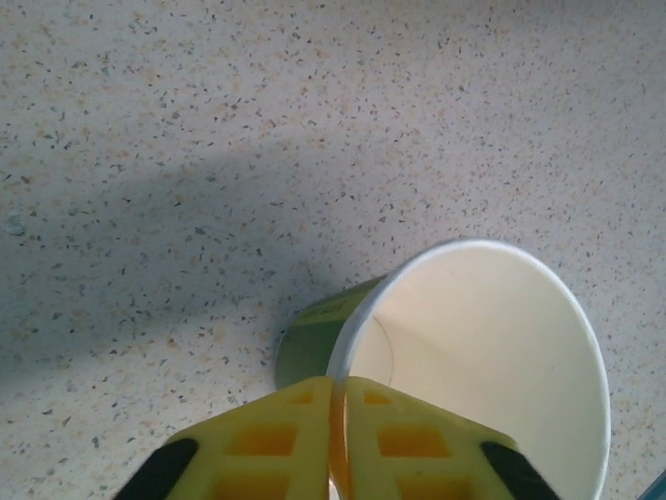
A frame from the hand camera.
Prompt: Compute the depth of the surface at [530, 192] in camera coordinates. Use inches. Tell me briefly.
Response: The surface at [530, 192] is at a depth of 10.6 in.

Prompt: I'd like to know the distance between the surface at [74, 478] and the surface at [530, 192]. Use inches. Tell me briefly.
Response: From the surface at [74, 478] to the surface at [530, 192] it is 11.4 in.

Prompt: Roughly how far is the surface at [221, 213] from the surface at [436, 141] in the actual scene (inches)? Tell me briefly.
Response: The distance of the surface at [221, 213] from the surface at [436, 141] is about 5.4 in.

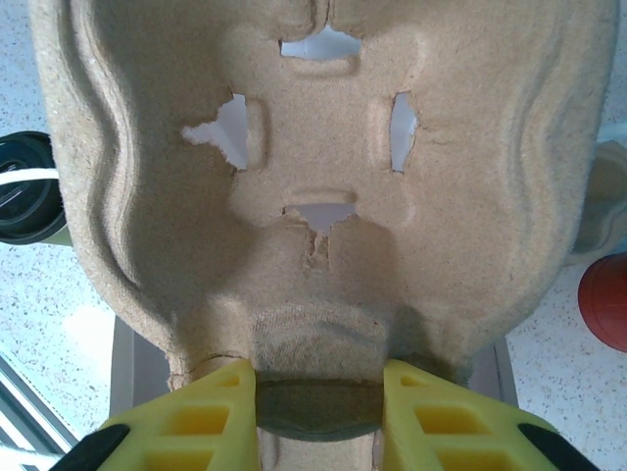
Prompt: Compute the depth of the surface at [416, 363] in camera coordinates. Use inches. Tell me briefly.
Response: The surface at [416, 363] is at a depth of 3.6 in.

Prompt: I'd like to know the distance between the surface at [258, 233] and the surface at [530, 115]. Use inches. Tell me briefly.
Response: From the surface at [258, 233] to the surface at [530, 115] it is 2.8 in.

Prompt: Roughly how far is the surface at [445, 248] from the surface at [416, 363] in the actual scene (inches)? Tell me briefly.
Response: The distance of the surface at [445, 248] from the surface at [416, 363] is about 1.1 in.

